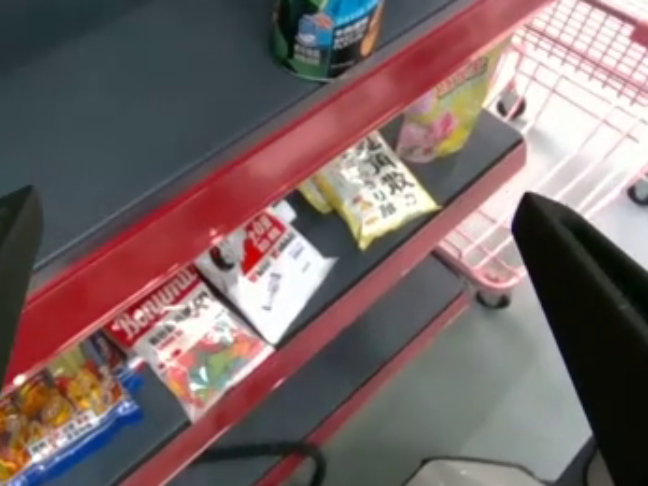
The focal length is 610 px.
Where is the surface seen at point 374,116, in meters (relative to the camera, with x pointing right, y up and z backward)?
(0.032, 0.083, -0.414)

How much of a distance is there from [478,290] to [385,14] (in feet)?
3.427

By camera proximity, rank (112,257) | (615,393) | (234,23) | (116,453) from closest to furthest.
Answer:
(615,393) → (112,257) → (234,23) → (116,453)

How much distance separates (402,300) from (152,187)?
968 millimetres

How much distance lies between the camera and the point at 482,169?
0.927 m

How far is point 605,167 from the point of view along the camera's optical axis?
1.555 metres

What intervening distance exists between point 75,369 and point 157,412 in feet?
0.339

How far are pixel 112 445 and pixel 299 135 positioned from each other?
17.56 inches

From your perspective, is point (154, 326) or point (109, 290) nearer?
point (109, 290)

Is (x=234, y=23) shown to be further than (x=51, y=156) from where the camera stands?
Yes

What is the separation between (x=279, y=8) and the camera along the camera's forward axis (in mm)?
364

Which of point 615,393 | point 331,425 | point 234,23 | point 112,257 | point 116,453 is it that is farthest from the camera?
point 331,425

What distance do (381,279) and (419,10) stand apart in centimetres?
45.5

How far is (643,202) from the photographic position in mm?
1610

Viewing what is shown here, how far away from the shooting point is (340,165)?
2.788 ft

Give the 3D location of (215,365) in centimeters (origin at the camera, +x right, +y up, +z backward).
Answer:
(-12.6, -14.1, -69.6)

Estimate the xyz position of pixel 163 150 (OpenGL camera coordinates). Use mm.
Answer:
(-92, 53, -342)

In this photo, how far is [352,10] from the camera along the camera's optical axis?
351mm

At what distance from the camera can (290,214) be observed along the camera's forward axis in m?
0.802

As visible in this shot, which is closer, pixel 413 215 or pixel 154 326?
pixel 154 326

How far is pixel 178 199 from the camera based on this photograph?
327 millimetres

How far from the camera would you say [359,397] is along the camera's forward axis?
116.2 centimetres

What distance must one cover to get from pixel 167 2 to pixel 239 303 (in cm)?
39.7
